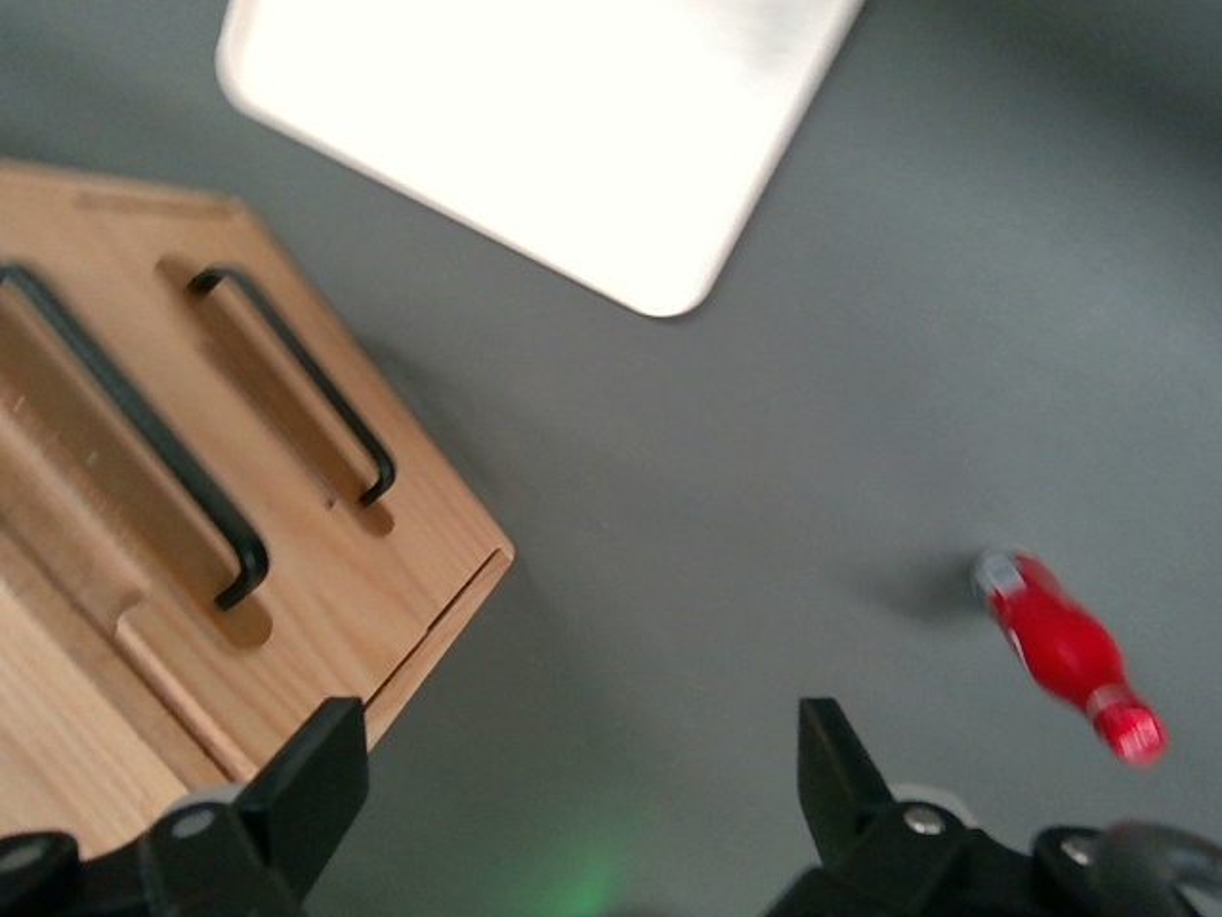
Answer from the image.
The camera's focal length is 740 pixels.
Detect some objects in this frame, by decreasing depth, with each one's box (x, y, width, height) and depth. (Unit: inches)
1. white tray: [218, 0, 643, 317], 19.8 in
2. red bottle: [974, 550, 193, 216], 17.0 in
3. wooden drawer cabinet: [0, 162, 512, 690], 10.6 in

